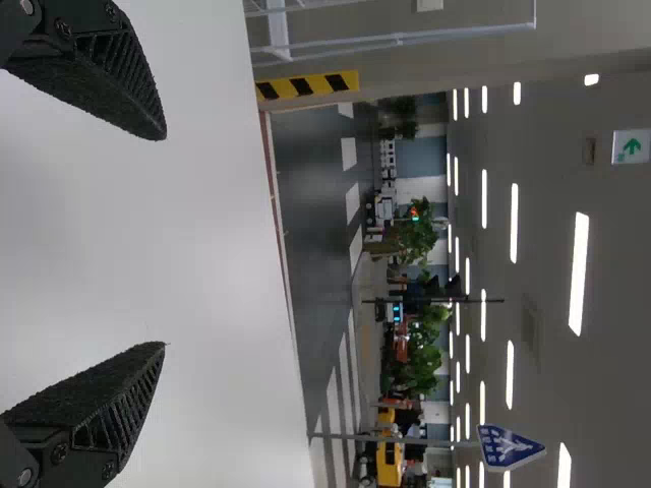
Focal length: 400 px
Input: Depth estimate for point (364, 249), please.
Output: About 890.1 centimeters.
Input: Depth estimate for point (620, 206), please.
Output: About 318.7 centimeters.
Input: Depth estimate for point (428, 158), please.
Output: About 1028.7 centimeters.
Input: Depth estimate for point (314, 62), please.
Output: About 203.7 centimeters.
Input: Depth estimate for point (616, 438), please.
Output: About 338.6 centimeters.
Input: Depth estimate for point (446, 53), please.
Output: About 191.5 centimeters.
